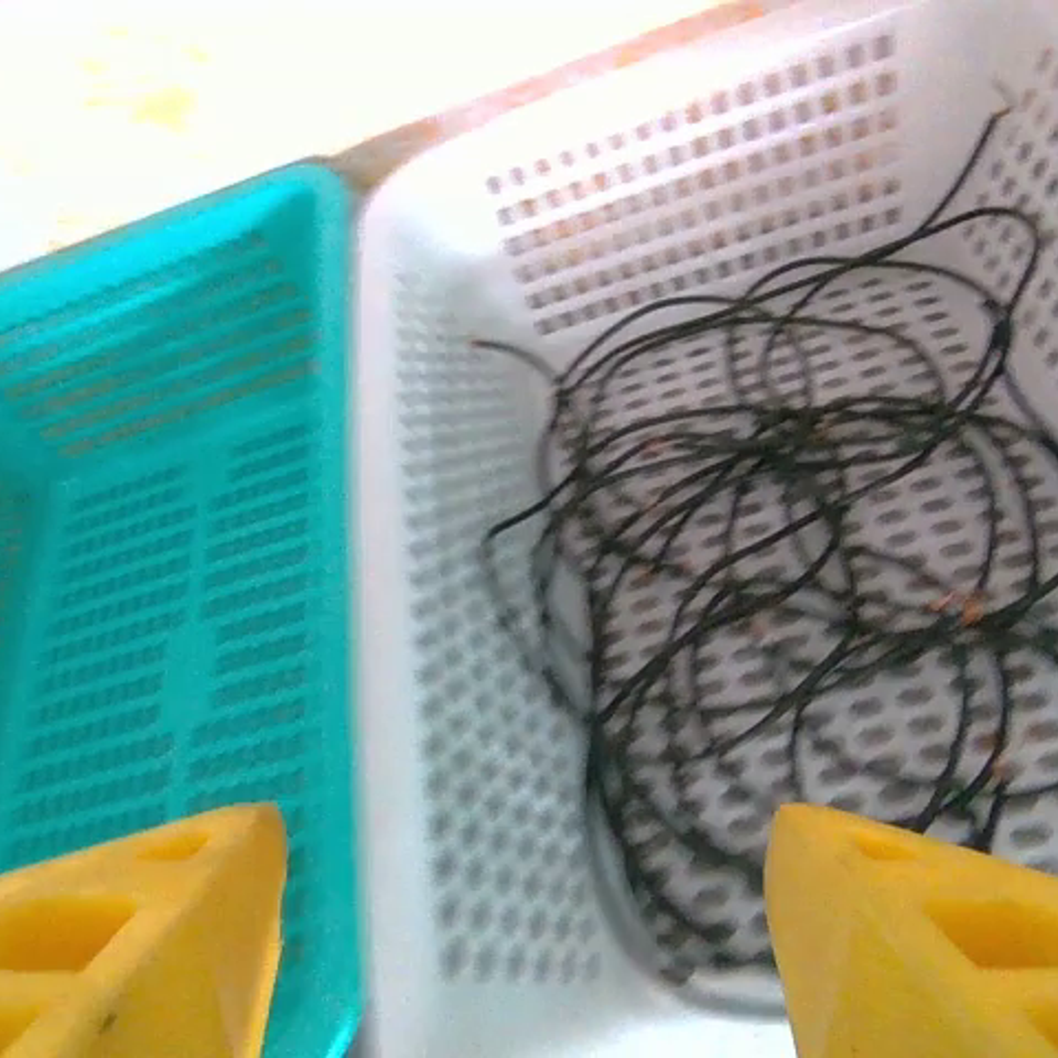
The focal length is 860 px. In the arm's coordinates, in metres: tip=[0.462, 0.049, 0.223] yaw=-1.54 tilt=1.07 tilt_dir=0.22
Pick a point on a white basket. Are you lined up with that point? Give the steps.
White basket: at (803, 133)
Spot straight below the gripper: (748, 995)
Error right in the image ≈ 0.073 m
Error up in the image ≈ 0.296 m
Image right, in the arm's axes = (cos(yaw), sin(yaw)) = (cos(-1.54), sin(-1.54)) = (0.031, -1.000)
Image up, in the arm's axes = (-sin(yaw), cos(yaw)) = (1.000, 0.031)
Move = error right · image right + error up · image up = 0.073 · (0.031, -1.000) + 0.296 · (1.000, 0.031) = (0.298, -0.064) m
Goal = tip + move = (0.462, 0.049) + (0.298, -0.064) = (0.760, -0.015) m
Length of the move = √(0.298² + (-0.064)²) = 0.305 m
Lined up (within 0.02 m)? 0.305 ≥ 0.02, so no
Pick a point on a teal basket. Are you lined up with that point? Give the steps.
Teal basket: at (82, 578)
Spot straight below the gripper: (748, 995)
Error right in the image ≈ -0.301 m
Error up in the image ≈ 0.193 m
Image right, in the arm's axes = (cos(yaw), sin(yaw)) = (cos(-1.54), sin(-1.54)) = (0.031, -1.000)
Image up, in the arm's axes = (-sin(yaw), cos(yaw)) = (1.000, 0.031)
Move = error right · image right + error up · image up = -0.301 · (0.031, -1.000) + 0.193 · (1.000, 0.031) = (0.184, 0.307) m
Goal = tip + move = (0.462, 0.049) + (0.184, 0.307) = (0.646, 0.356) m
Length of the move = √(0.184² + 0.307²) = 0.358 m
Lined up (within 0.02 m)? 0.358 ≥ 0.02, so no
